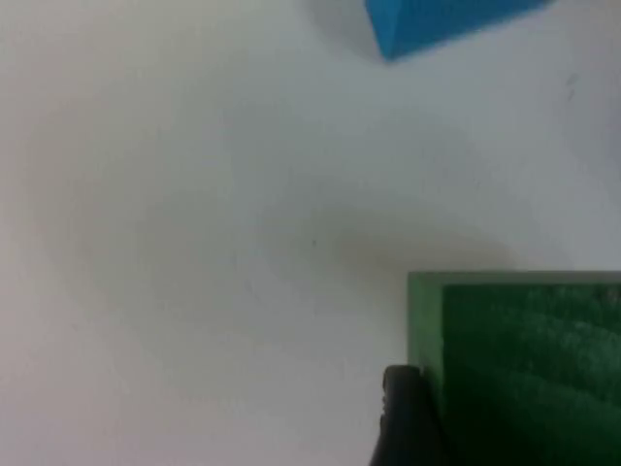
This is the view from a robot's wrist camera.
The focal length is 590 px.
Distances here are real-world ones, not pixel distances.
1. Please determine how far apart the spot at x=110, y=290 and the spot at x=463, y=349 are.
12.2 centimeters.
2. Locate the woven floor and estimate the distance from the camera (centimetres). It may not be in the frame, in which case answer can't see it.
can't see it
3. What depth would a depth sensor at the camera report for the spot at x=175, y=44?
18.1 centimeters.
